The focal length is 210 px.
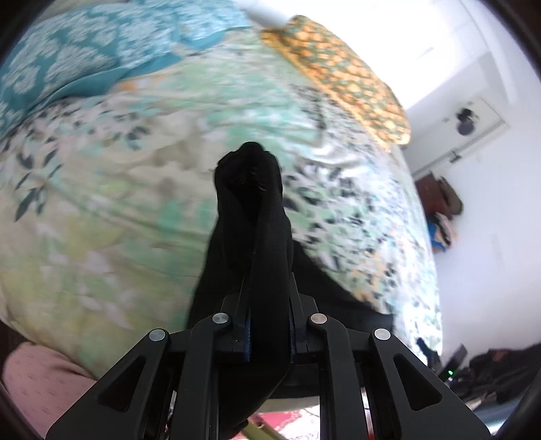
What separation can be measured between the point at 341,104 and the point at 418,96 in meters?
1.709

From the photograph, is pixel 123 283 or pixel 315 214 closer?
pixel 123 283

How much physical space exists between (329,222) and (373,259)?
18.3cm

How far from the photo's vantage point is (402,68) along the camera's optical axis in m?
1.387

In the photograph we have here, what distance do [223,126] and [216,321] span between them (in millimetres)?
421

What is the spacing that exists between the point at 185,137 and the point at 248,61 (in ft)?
1.785

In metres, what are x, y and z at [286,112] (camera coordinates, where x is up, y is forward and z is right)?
(0.342, 0.574, 0.058)

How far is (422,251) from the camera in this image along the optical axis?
788 mm

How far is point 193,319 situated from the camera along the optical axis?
229mm

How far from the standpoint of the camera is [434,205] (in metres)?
1.652

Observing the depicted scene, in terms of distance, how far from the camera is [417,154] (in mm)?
2450

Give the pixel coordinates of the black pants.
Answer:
[252,217]

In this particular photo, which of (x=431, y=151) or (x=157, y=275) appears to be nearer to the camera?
(x=157, y=275)

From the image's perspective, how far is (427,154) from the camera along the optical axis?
2.268 m

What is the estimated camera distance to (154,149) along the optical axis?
296mm

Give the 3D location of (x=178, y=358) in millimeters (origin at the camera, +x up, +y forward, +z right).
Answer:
(-51, 62, -34)

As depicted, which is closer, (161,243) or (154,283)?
(154,283)

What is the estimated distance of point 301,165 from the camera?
0.506 meters
